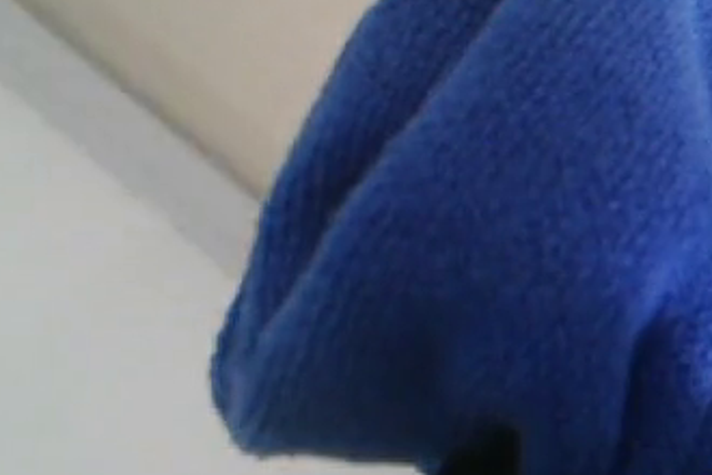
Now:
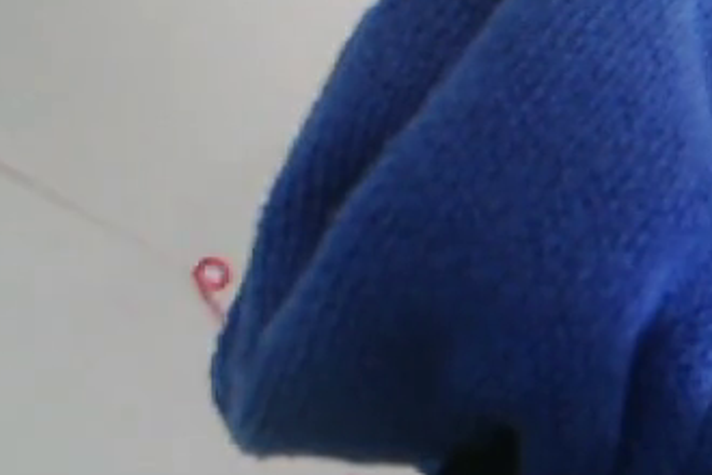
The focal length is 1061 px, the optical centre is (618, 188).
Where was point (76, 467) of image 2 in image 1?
out of view
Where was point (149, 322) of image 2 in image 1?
out of view
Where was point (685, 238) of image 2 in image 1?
moved
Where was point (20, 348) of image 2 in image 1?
out of view
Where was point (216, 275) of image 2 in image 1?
out of view
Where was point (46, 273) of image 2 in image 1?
out of view
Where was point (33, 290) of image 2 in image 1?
out of view
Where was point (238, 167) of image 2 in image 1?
out of view
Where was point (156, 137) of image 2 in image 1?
out of view
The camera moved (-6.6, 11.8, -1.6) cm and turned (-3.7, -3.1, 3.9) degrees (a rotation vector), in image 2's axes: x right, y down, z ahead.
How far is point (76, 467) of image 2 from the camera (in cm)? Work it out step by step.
Same point in image 1: out of view, so can't triangulate
Depth ~ 22.3 cm
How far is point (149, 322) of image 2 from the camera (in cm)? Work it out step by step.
Same point in image 1: out of view, so can't triangulate
Depth ~ 22.7 cm
